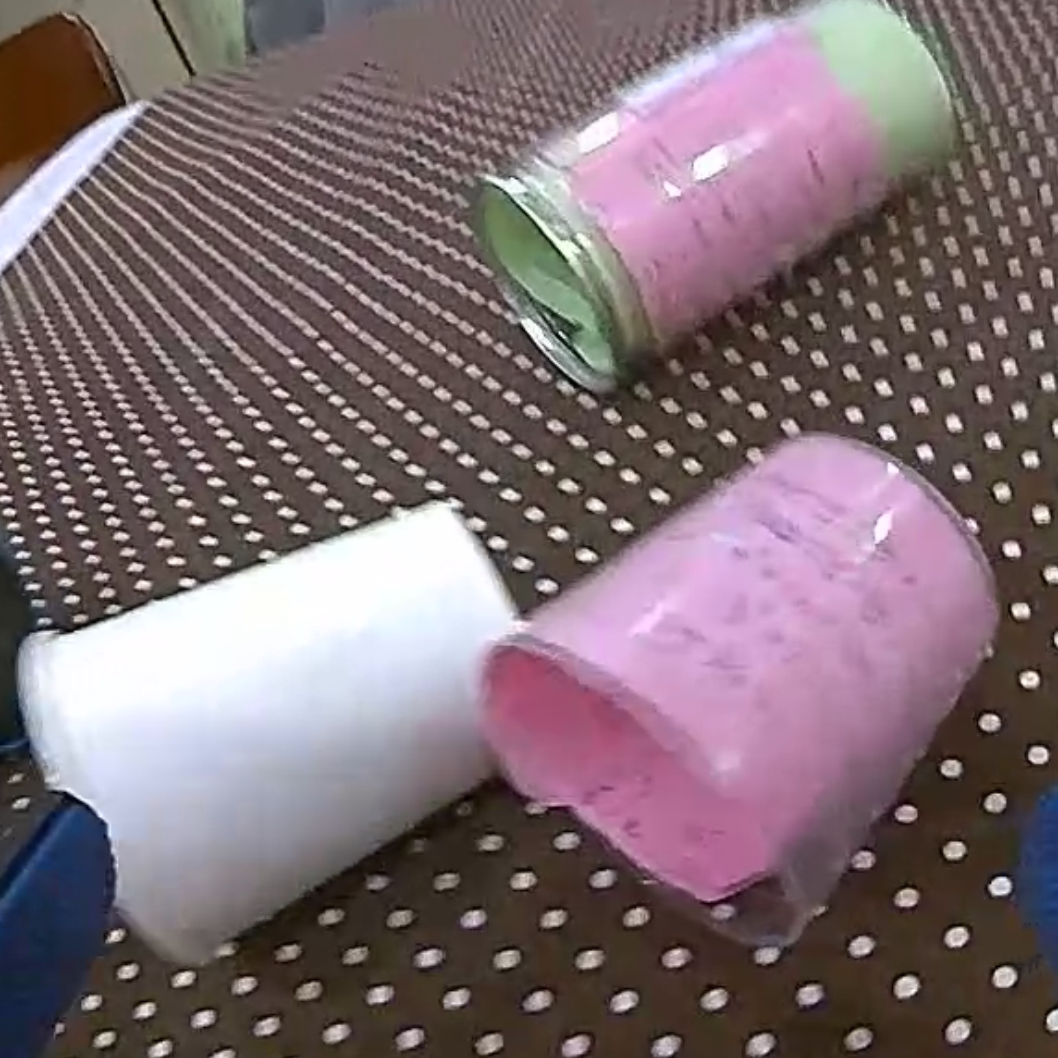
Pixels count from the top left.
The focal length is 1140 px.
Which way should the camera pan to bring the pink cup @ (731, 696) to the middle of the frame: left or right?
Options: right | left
right
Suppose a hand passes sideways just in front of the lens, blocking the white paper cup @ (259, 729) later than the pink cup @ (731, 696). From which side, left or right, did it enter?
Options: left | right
right
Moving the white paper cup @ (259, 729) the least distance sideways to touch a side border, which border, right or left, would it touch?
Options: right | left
left
